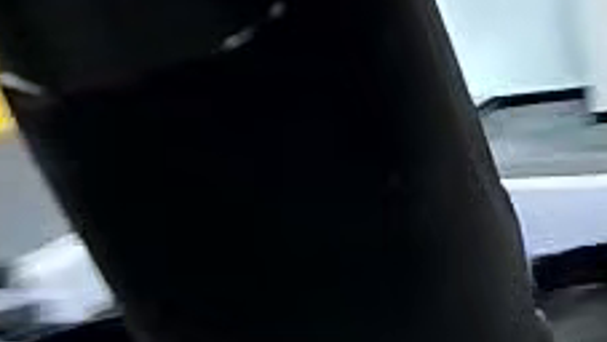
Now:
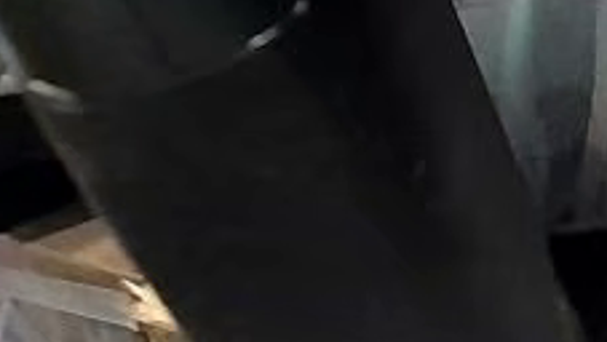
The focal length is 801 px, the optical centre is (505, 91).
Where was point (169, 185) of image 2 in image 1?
on the gripper
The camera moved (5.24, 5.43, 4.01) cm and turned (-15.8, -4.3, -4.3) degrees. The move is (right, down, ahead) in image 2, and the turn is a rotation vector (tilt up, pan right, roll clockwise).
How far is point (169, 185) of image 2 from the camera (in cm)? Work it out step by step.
Match in image 1: it moves with the camera, so can't triangulate
Estimated depth: about 5.9 cm
